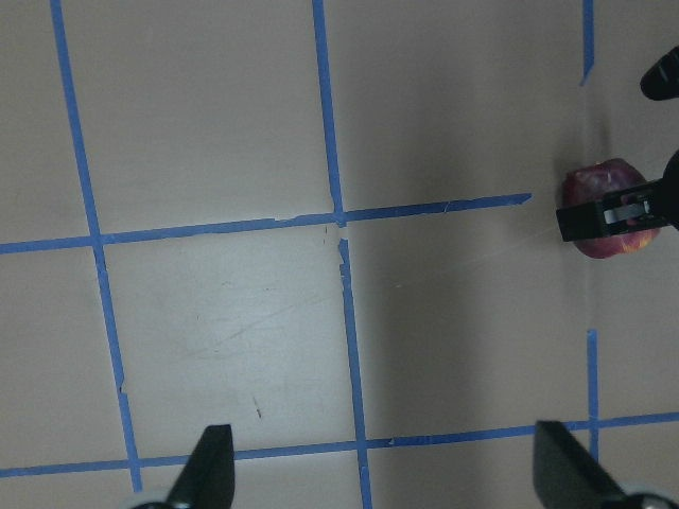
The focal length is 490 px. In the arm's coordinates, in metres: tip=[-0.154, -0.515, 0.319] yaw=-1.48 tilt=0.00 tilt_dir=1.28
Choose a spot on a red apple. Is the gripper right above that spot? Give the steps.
Red apple: pixel (586, 185)
Spot straight below the gripper: (358, 277)
Offset right in the image ≈ 0.195 m
Offset up in the image ≈ 0.084 m
Image right, in the arm's axes = (cos(yaw), sin(yaw)) = (cos(-1.48), sin(-1.48)) = (0.091, -0.996)
Image up, in the arm's axes = (-sin(yaw), cos(yaw)) = (0.996, 0.091)
Move = offset right × image right + offset up × image up = 0.195 × (0.091, -0.996) + 0.084 × (0.996, 0.091) = (0.101, -0.187) m
New position = tip + move = (-0.154, -0.515) + (0.101, -0.187) = (-0.053, -0.702) m
Length of the move = √(0.101² + (-0.187)²) = 0.213 m
Lined up (within 0.02 m)? 0.213 ≥ 0.02, so no
